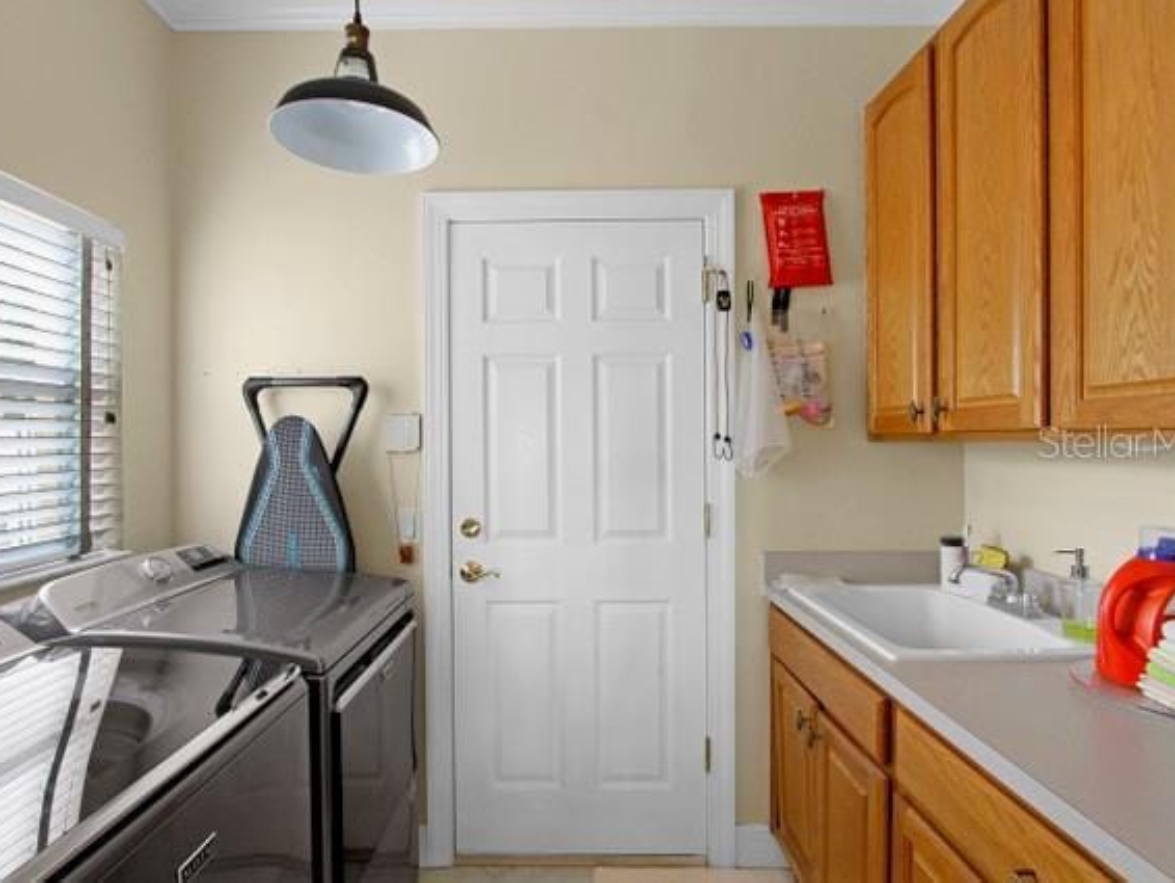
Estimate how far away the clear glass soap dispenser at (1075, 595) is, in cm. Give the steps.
Opposite edges: (1076, 547), (1084, 643)
Actual size ≈ 23.0 cm
Size in pixels = sqrt((1084 - 1076)^2 + (643 - 547)^2) = 96 px
Focal length ≈ 690 px
Distance = focal length * actual size / size in pixels = 690 * 23.0 / 96 = 165.3 cm
